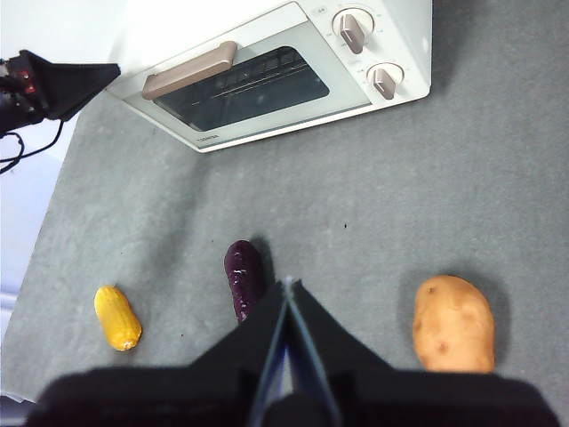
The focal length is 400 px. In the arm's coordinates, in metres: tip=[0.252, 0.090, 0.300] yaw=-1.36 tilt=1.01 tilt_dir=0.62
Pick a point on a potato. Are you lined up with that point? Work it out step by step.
Potato: at (453, 323)
Spot straight below the gripper: (469, 386)
Error right in the image: about 0.009 m, after correcting for the viewing angle (in raw pixels, the point is left of the landing spot)
Error up in the image: about 0.040 m
Image right, in the arm's axes = (cos(yaw), sin(yaw)) = (cos(-1.36), sin(-1.36)) = (0.209, -0.978)
Image up, in the arm's axes = (-sin(yaw), cos(yaw)) = (0.978, 0.209)
Move = error right * image right + error up * image up = 0.009 * (0.209, -0.978) + 0.040 * (0.978, 0.209) = (0.041, 0.000) m
Goal = tip + move = (0.252, 0.090) + (0.041, 0.000) = (0.293, 0.090) m
Distance to move = sqrt(0.041^2 + 0.000^2) = 0.041 m
Lined up (within 0.02 m)? 0.041 >= 0.02, so no
